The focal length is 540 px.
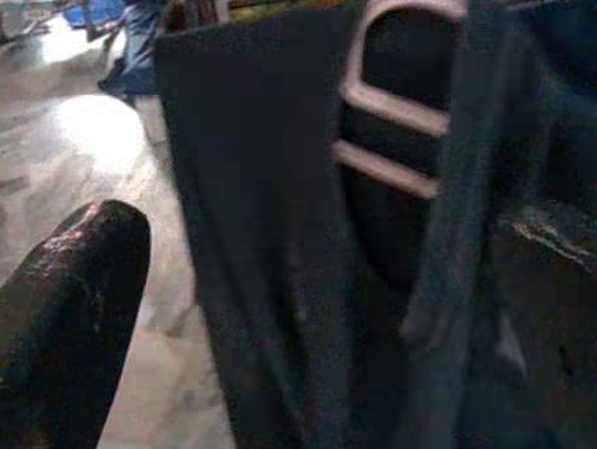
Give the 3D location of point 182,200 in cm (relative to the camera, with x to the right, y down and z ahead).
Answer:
(-7.2, -1.4, 32.3)

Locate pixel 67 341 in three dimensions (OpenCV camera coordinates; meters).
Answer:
(-0.030, 0.015, 0.068)

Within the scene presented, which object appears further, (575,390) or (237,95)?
(237,95)

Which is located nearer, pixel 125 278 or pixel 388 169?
pixel 125 278

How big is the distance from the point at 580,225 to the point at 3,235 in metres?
1.331

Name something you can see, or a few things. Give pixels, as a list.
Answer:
- pale pink hanger [397,109]

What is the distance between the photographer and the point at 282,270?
308mm

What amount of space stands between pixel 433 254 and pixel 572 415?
136 mm

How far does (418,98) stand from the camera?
224 mm

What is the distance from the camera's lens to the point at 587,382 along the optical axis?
0.076 meters

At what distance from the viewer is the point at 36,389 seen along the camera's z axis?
6.1cm

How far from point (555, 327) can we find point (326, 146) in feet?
0.594

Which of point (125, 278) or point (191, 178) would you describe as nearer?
point (125, 278)

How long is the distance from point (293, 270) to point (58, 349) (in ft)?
0.777

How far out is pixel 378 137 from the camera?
0.786 feet

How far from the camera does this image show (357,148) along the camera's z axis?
0.247 meters

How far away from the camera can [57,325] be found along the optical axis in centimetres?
6.5

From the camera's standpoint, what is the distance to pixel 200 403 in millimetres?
914
